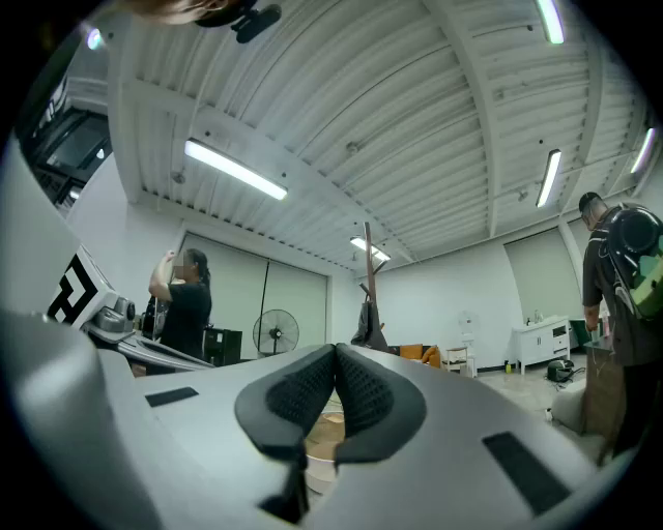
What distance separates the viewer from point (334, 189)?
2382mm

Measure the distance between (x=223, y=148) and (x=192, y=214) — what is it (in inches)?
78.23

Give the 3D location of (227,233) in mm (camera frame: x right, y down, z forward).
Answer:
(-2522, -775, 3308)

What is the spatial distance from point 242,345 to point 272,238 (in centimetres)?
282.0

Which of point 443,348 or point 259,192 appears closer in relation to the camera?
point 259,192

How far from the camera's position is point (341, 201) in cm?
250.9

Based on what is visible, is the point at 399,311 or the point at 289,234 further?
the point at 399,311

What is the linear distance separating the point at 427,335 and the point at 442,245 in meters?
2.591

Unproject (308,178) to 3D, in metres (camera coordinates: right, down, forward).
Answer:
(-0.359, -1.268, 2.094)

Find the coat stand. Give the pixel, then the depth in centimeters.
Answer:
[372, 292], 82.2 centimeters

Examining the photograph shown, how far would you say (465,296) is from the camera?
3312 mm

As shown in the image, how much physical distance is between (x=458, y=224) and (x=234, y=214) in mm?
5199

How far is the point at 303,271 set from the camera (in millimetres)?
4964

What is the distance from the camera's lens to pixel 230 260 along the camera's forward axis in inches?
137.77

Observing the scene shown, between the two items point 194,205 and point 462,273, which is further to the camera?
point 462,273

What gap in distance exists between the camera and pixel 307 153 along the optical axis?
6.239 feet

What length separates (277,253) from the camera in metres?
4.143

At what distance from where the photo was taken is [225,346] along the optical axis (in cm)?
207.4
